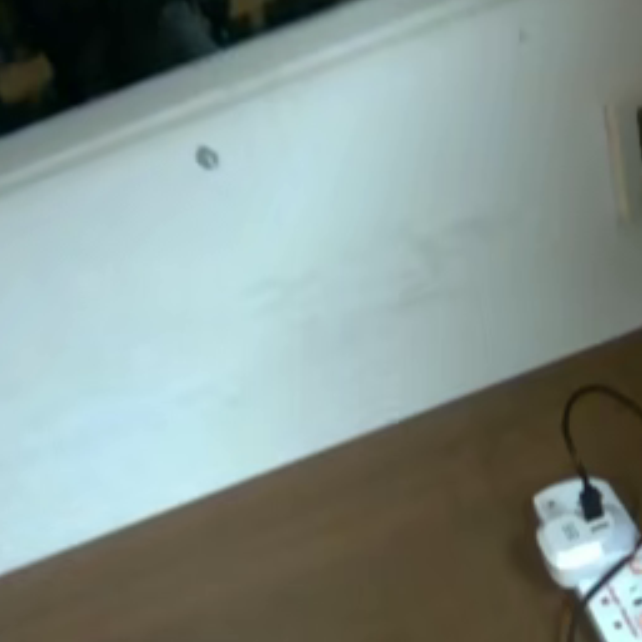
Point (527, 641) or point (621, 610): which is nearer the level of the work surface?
Point (527, 641)
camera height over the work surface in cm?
Approx. 55.0 centimetres
